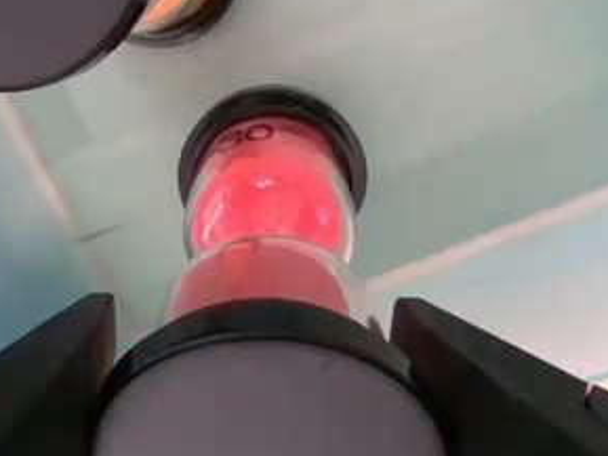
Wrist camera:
| spatial distance the surface at (404, 80) to the surface at (579, 244) (mm) | 65 |
| spatial distance the surface at (604, 433) to the surface at (505, 230) (mm) | 134 |
| spatial distance the surface at (508, 276) to the surface at (331, 379) (mm) | 134 |
| the surface at (505, 230) observed depth (mm) | 199 |
| measured depth of the surface at (579, 244) (mm) | 199 |
| farthest of the surface at (404, 80) and the surface at (64, 19) | surface at (404, 80) |
| depth of the surface at (331, 379) (mm) | 79 |
